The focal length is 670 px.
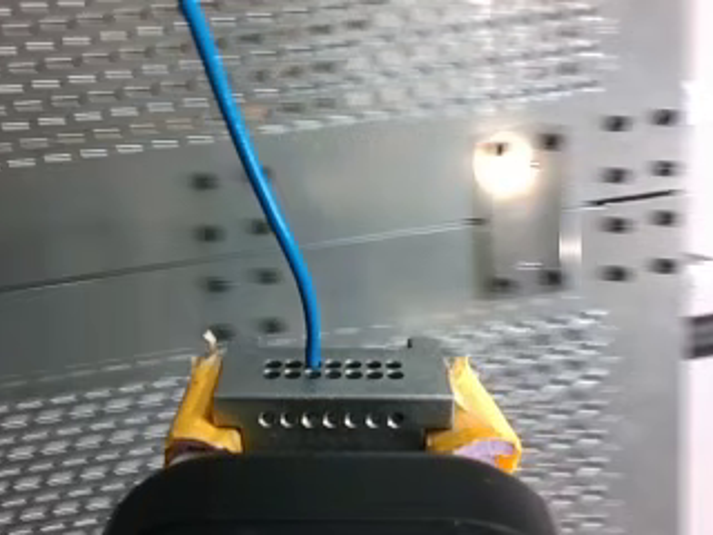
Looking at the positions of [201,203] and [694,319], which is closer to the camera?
[201,203]

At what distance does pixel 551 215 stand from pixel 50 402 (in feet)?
1.047

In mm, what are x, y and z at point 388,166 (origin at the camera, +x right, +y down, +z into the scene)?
(19, -59, 394)

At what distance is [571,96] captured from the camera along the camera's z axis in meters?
0.400

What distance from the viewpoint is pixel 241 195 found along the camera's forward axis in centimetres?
38.7

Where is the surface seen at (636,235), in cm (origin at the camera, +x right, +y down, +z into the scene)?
(16.9, -1.9, 41.8)

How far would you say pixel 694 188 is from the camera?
0.458 meters

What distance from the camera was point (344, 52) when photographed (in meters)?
0.381

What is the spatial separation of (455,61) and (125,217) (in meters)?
0.208

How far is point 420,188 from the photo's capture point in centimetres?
39.8

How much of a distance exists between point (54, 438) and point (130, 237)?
132 millimetres

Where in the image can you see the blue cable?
(266, 201)

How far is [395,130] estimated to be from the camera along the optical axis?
1.282 ft

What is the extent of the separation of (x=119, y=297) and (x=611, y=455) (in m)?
0.326

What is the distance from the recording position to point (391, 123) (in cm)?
39.0

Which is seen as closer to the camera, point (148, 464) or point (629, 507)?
point (148, 464)

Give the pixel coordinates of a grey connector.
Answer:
(335, 404)

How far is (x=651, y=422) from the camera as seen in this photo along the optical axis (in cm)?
44.0

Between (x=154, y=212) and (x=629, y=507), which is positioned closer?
(x=154, y=212)
